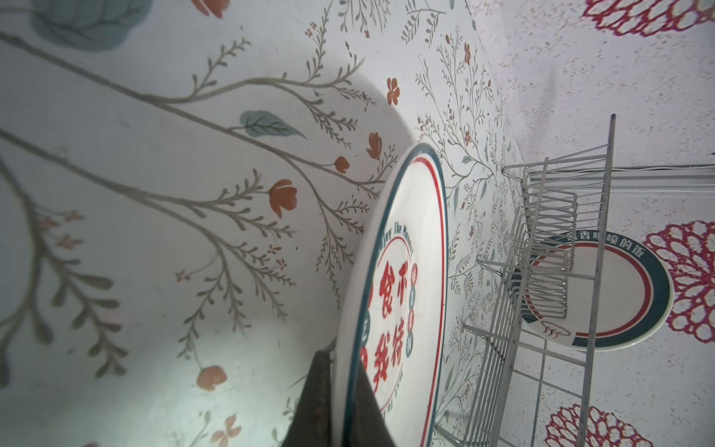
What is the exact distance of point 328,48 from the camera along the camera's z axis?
0.414 feet

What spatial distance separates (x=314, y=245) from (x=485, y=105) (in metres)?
0.298

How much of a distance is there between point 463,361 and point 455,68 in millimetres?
328

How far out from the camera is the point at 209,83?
3.54 inches

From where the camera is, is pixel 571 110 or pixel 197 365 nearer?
pixel 197 365

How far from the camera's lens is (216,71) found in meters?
0.091

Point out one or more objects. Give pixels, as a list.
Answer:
- silver wire dish rack (542, 270)
- teal-rimmed plate (604, 295)

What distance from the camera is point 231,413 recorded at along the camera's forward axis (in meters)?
0.107

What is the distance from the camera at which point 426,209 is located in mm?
190

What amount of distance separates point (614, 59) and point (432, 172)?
0.362m

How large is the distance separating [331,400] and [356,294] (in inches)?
1.07

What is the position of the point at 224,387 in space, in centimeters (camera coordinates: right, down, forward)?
(-4.6, 6.4, 10.3)

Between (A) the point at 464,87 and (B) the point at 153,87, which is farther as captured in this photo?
(A) the point at 464,87

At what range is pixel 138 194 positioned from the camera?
78 mm

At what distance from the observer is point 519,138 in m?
0.515

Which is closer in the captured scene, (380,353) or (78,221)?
(78,221)

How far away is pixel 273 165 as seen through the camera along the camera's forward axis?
4.33 inches

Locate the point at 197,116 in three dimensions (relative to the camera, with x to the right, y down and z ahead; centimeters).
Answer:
(-4.9, -3.5, 8.8)
